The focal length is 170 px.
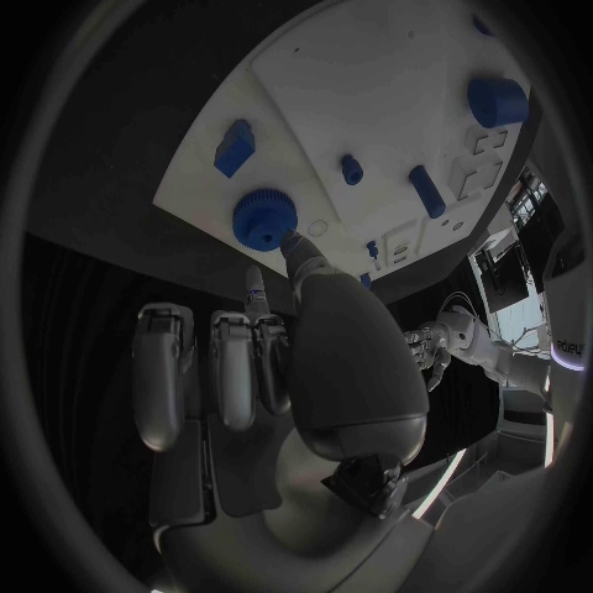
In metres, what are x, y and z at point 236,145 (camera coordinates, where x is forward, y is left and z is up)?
(0.067, 0.028, 0.060)

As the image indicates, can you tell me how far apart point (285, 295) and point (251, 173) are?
0.248 metres

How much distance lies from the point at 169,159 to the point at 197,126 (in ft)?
0.111

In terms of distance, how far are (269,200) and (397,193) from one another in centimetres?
11.7

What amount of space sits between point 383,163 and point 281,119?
79 mm

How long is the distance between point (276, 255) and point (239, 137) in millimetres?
143

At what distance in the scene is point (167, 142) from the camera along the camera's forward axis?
74 millimetres

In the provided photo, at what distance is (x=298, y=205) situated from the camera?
14.4 centimetres

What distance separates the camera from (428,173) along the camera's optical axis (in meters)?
0.106

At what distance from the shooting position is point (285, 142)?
9.2 centimetres

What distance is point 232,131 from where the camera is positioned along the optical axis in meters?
0.072

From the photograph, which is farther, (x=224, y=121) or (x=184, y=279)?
(x=184, y=279)

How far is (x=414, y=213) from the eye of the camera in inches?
6.80

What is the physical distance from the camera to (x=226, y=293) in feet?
0.915

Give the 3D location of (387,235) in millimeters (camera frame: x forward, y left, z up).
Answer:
(204, -132, 67)

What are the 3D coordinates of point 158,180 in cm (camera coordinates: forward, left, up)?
(9.1, 10.3, 7.1)

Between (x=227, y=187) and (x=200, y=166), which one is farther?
(x=227, y=187)

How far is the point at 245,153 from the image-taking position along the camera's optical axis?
7.2 cm

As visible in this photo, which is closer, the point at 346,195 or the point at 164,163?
the point at 164,163

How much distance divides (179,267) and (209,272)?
0.136 ft

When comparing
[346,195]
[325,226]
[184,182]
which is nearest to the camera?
[184,182]

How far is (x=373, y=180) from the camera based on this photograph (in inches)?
4.48

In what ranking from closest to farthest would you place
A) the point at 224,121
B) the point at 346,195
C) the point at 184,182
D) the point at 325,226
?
the point at 224,121, the point at 184,182, the point at 346,195, the point at 325,226
